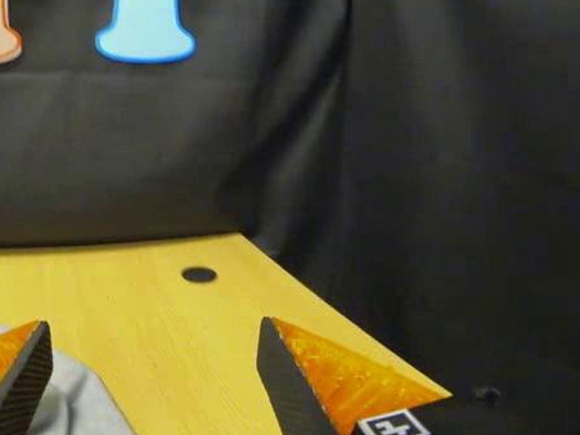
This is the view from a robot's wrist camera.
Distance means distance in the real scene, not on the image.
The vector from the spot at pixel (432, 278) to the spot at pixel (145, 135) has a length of 0.621 m.
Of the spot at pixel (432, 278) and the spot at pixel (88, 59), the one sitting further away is the spot at pixel (432, 278).
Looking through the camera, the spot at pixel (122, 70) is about 0.548 m away.
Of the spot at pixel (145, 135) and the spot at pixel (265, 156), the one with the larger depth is the spot at pixel (265, 156).
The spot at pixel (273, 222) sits 0.811 m from the camera.
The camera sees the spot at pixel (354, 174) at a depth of 0.867 m.
